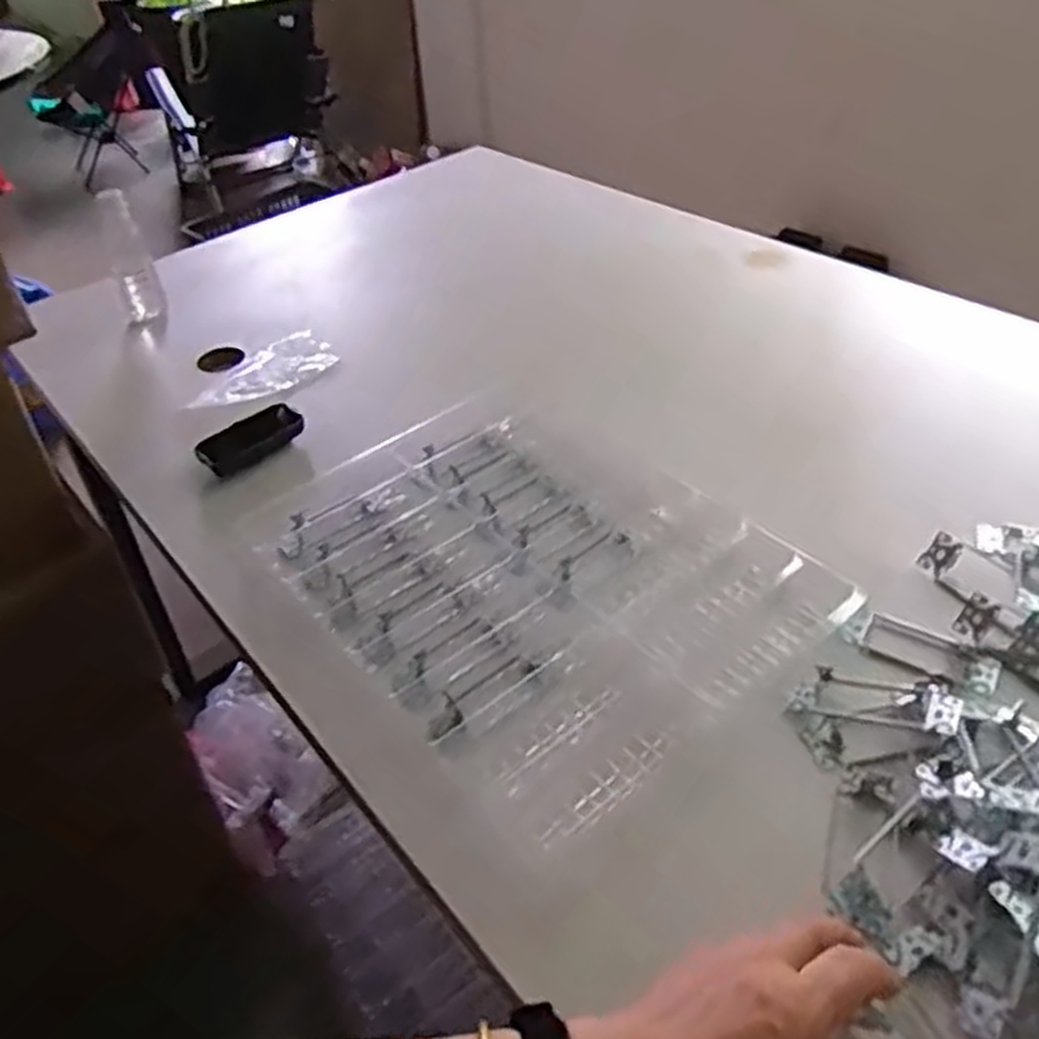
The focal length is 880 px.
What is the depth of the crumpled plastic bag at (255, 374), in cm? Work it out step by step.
Endpoints: (188, 407), (331, 345)
Actual size ~ 18.7 cm
Apparent size = sqrt((331 - 188)**2 + (407 - 345)**2) = 156 px
Distance from the camera = focal length * actual size / apparent size = 880 * 18.7 / 156 = 105.5 cm
